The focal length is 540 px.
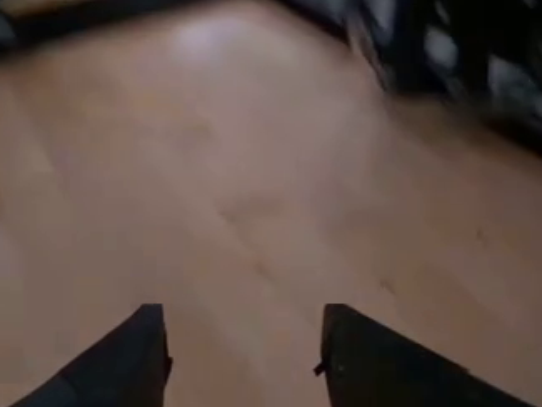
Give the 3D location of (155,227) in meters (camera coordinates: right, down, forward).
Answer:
(-0.075, 0.016, 0.346)

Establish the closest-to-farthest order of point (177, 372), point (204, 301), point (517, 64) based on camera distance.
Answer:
point (177, 372) < point (204, 301) < point (517, 64)

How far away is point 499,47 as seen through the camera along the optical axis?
15.84 inches

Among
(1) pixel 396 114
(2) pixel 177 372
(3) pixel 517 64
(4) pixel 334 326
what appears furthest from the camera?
(1) pixel 396 114

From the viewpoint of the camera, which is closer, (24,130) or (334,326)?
(334,326)

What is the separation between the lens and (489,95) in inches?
16.35

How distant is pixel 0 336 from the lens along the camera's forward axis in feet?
0.909

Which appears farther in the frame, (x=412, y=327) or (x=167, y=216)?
(x=167, y=216)

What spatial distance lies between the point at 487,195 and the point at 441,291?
9.2 centimetres

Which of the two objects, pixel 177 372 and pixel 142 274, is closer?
pixel 177 372

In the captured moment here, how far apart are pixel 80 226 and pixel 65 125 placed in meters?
0.132

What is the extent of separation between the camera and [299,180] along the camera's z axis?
1.260 feet

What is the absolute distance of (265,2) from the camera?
631mm

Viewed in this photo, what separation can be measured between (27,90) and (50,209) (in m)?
0.186

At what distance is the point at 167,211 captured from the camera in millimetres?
358

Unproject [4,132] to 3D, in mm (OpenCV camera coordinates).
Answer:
(-225, -61, 436)

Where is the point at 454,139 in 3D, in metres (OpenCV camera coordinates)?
(0.130, -0.046, 0.421)

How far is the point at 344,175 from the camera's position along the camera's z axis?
15.30 inches

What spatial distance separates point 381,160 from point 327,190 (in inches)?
2.00

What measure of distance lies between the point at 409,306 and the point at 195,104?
0.836 ft

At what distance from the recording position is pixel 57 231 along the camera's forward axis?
34.3 centimetres

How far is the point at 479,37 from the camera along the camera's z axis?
15.86 inches

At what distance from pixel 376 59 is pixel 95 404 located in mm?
422
